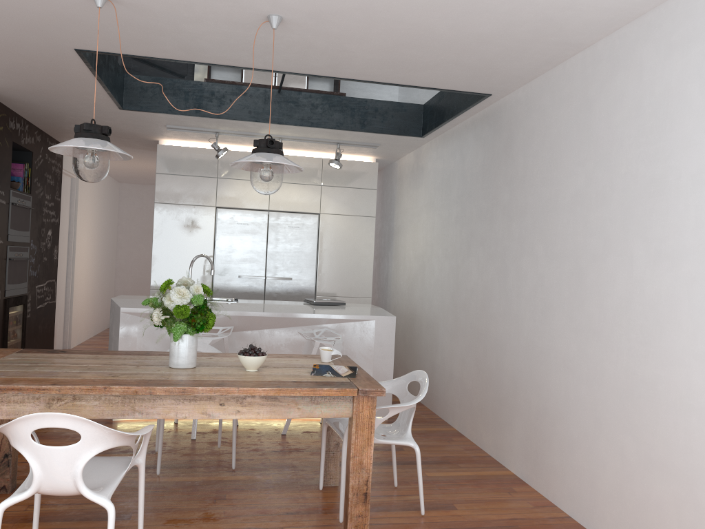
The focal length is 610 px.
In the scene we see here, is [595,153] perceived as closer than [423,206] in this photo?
Yes

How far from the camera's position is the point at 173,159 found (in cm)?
646

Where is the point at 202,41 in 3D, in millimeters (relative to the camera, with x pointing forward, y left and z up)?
(3489, 856, 1273)

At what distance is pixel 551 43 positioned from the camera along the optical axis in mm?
3260

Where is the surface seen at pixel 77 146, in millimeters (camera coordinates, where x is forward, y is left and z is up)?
(2734, 1232, 529)

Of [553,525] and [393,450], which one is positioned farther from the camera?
[393,450]

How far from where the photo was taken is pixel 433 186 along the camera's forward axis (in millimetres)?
5743

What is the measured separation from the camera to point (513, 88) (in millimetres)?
4087

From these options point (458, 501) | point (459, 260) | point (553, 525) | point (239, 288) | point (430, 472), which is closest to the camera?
point (553, 525)

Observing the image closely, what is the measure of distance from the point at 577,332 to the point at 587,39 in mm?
1533

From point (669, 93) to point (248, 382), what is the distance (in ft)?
7.31

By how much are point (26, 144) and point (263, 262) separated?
8.42ft

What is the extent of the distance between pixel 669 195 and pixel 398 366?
4328 mm

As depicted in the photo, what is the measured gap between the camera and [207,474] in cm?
360

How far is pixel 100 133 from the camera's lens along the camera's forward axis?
9.49ft

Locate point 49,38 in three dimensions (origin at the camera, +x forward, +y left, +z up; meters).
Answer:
(3.55, 1.76, 1.32)

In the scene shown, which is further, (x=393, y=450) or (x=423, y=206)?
(x=423, y=206)

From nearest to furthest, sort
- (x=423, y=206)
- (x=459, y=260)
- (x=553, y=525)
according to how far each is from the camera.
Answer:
(x=553, y=525), (x=459, y=260), (x=423, y=206)

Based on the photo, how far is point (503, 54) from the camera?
346 centimetres

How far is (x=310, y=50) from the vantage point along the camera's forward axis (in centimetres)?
355

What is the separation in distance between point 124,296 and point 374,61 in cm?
304

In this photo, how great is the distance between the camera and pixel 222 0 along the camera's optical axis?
2.92 metres

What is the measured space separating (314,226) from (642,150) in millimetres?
4333
